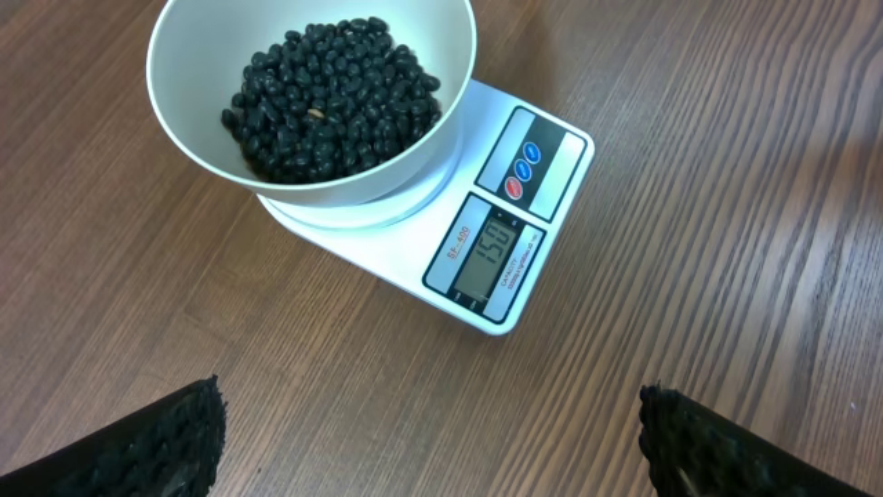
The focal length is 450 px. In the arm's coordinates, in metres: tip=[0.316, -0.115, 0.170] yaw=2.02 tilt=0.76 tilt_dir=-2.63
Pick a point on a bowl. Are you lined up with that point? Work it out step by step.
Bowl: pixel (210, 32)
Spot straight below the gripper: (457, 396)
Offset right in the picture ~ -0.141 m
Offset up in the picture ~ 0.199 m
Picture right, in the arm's axes = (cos(yaw), sin(yaw)) = (cos(2.02), sin(2.02)) = (-0.434, 0.901)
Picture up, in the arm's axes = (-sin(yaw), cos(yaw)) = (-0.901, -0.434)
Move = offset right * picture right + offset up * picture up = -0.141 * (-0.434, 0.901) + 0.199 * (-0.901, -0.434) = (-0.118, -0.213) m
New position = tip + move = (0.316, -0.115) + (-0.118, -0.213) = (0.198, -0.328) m
Length of the move = sqrt((-0.118)**2 + (-0.213)**2) = 0.244 m
Lined up (within 0.02 m)? 0.244 >= 0.02, so no
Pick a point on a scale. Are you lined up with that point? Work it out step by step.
Scale: pixel (451, 236)
Spot straight below the gripper: (457, 396)
Offset right in the picture ~ -0.003 m
Offset up in the picture ~ 0.095 m
Picture right, in the arm's axes = (cos(yaw), sin(yaw)) = (cos(2.02), sin(2.02)) = (-0.434, 0.901)
Picture up, in the arm's axes = (-sin(yaw), cos(yaw)) = (-0.901, -0.434)
Move = offset right * picture right + offset up * picture up = -0.003 * (-0.434, 0.901) + 0.095 * (-0.901, -0.434) = (-0.084, -0.044) m
New position = tip + move = (0.316, -0.115) + (-0.084, -0.044) = (0.232, -0.159) m
Length of the move = sqrt((-0.084)**2 + (-0.044)**2) = 0.095 m
Lined up (within 0.02 m)? 0.095 >= 0.02, so no
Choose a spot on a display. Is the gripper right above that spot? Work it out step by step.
Display: pixel (476, 278)
Spot straight below the gripper: (457, 396)
Offset right in the picture ~ 0.012 m
Offset up in the picture ~ 0.070 m
Picture right, in the arm's axes = (cos(yaw), sin(yaw)) = (cos(2.02), sin(2.02)) = (-0.434, 0.901)
Picture up, in the arm's axes = (-sin(yaw), cos(yaw)) = (-0.901, -0.434)
Move = offset right * picture right + offset up * picture up = 0.012 * (-0.434, 0.901) + 0.070 * (-0.901, -0.434) = (-0.068, -0.020) m
New position = tip + move = (0.316, -0.115) + (-0.068, -0.020) = (0.248, -0.135) m
Length of the move = sqrt((-0.068)**2 + (-0.020)**2) = 0.071 m
Lined up (within 0.02 m)? 0.071 >= 0.02, so no
